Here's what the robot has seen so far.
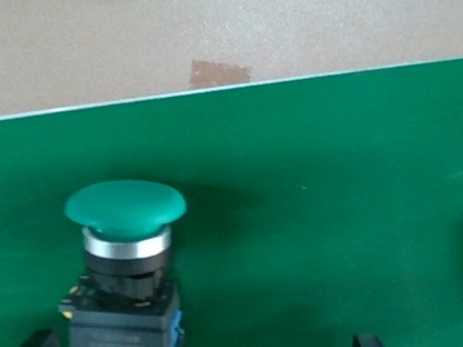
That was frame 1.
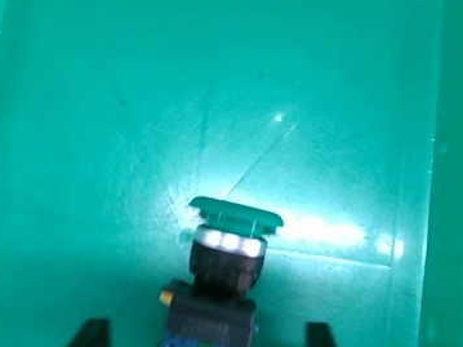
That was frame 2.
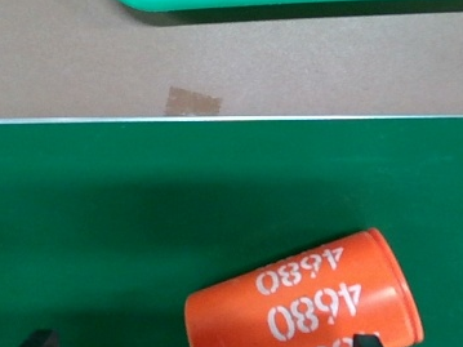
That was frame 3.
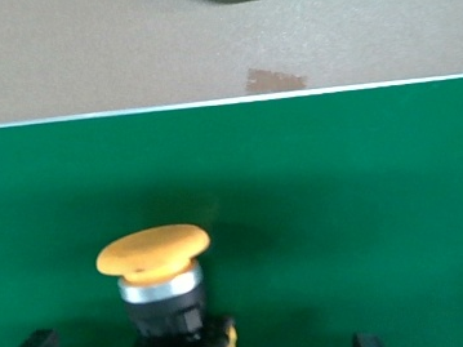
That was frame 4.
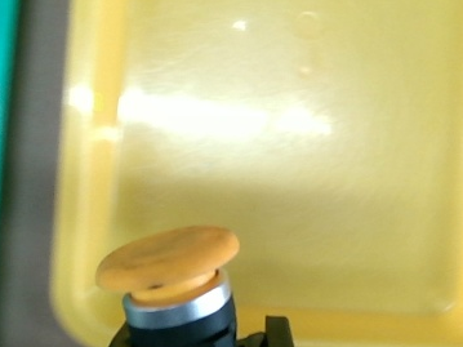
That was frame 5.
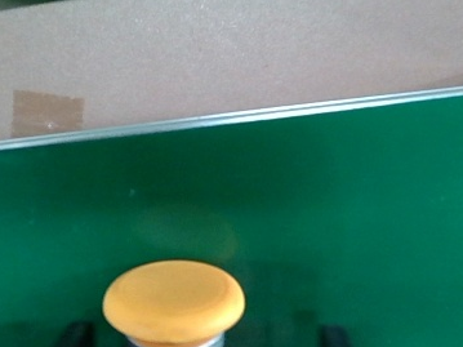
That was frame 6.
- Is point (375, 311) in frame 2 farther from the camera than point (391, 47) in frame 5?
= No
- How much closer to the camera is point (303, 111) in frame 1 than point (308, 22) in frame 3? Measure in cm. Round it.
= 9
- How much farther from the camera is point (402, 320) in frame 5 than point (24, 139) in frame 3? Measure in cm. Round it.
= 10
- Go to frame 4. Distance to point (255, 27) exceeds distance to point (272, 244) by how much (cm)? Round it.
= 6
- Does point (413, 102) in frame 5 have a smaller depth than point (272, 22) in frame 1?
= No
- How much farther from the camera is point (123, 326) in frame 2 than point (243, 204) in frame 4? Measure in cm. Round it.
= 3
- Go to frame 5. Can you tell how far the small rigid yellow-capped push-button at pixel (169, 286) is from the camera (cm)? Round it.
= 13
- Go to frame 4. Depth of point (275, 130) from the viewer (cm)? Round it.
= 18
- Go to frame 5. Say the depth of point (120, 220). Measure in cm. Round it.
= 30
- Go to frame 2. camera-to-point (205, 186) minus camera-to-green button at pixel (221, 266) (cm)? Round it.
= 3
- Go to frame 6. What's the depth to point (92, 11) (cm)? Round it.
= 21
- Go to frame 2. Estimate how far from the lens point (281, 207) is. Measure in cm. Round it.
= 22
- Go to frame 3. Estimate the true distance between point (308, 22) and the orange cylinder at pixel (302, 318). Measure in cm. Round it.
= 16
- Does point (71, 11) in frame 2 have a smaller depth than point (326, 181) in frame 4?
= No
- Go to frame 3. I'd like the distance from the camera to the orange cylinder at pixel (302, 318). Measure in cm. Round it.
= 18
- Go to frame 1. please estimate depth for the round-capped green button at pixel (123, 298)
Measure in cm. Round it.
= 17
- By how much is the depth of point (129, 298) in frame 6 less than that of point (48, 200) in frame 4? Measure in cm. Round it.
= 6
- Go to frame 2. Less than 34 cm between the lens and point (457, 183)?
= Yes
